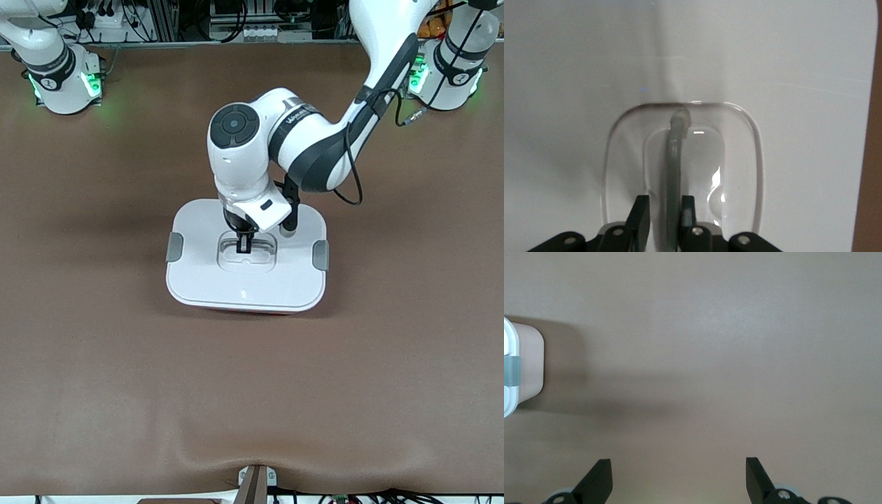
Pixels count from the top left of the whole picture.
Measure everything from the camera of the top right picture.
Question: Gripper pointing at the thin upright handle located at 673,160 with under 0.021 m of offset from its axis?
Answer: No.

